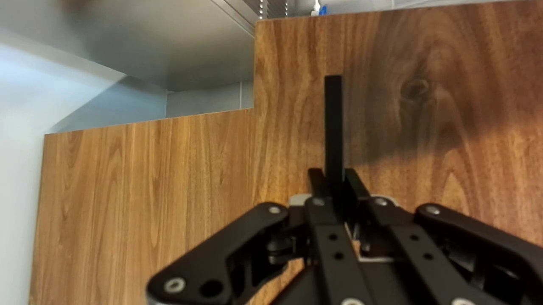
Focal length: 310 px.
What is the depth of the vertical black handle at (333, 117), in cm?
15.0
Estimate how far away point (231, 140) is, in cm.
44.0
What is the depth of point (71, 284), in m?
0.550
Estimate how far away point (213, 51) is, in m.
0.638
